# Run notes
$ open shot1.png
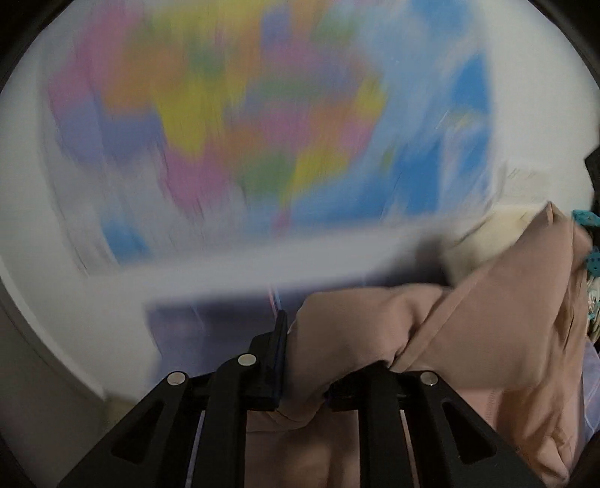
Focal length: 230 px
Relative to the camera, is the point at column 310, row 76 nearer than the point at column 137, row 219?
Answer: Yes
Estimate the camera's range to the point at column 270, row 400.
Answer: About 6.6 centimetres
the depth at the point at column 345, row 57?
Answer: About 23.5 centimetres
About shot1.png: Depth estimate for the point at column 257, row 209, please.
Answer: About 35.9 centimetres
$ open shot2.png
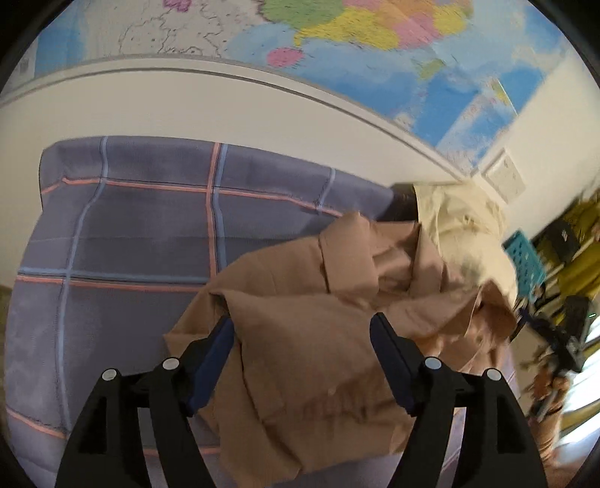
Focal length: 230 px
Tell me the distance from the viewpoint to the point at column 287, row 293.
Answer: About 21.8 centimetres
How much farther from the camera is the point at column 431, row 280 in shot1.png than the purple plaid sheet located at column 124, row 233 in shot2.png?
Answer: 23.7 centimetres
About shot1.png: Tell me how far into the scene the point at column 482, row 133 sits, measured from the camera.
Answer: About 30.8 centimetres
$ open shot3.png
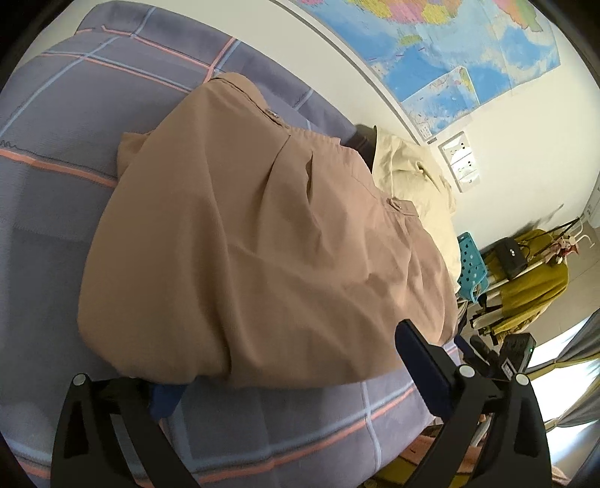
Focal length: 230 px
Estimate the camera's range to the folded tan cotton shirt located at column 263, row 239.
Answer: About 13.1 centimetres
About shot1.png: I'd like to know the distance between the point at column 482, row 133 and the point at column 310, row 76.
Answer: About 35.3 centimetres
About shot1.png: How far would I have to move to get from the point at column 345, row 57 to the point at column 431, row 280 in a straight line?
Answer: About 44.4 centimetres
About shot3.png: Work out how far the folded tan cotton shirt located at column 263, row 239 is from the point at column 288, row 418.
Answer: About 10.9 centimetres
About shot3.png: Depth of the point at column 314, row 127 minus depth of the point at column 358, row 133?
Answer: About -9.1 centimetres
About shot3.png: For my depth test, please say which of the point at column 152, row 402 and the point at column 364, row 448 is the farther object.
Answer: The point at column 364, row 448
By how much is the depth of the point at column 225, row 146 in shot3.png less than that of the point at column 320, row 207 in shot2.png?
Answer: 22.1 centimetres
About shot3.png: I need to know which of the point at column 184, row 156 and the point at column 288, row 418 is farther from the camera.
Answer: The point at column 288, row 418
